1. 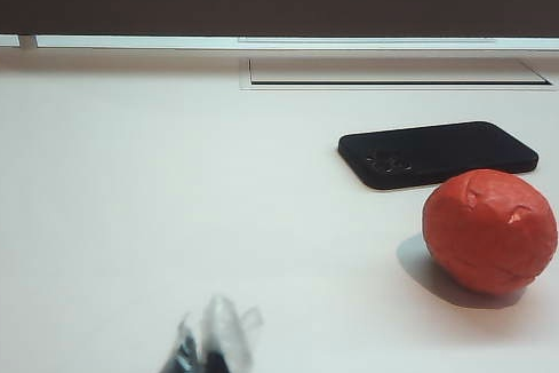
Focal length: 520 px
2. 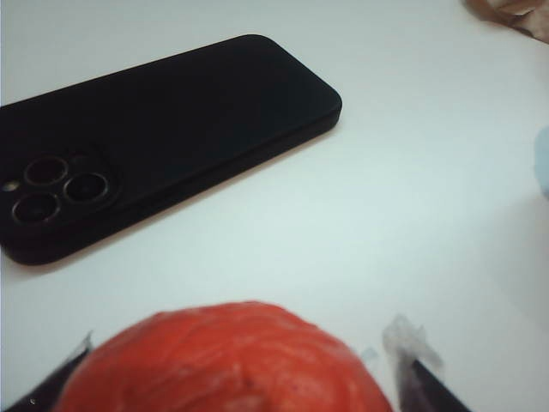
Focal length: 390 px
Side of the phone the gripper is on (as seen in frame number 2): right
